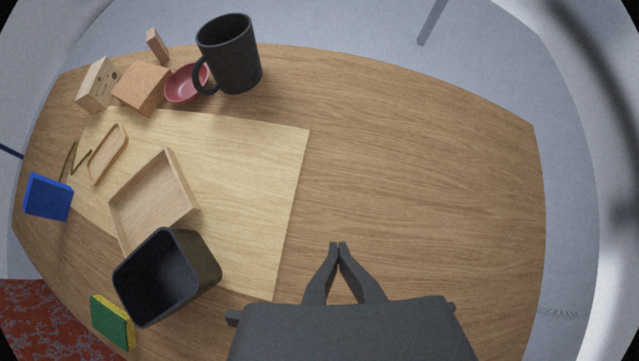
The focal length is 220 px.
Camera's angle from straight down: 15 deg
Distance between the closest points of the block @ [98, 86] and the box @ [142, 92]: 0.04m
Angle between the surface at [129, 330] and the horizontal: 89 deg
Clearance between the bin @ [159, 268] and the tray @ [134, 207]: 0.01m
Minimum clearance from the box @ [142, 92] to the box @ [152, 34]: 0.02m
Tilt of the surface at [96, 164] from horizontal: 0 deg
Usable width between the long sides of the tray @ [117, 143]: 0.06m
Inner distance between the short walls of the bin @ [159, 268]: 0.12m
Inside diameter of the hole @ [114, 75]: 0.02m
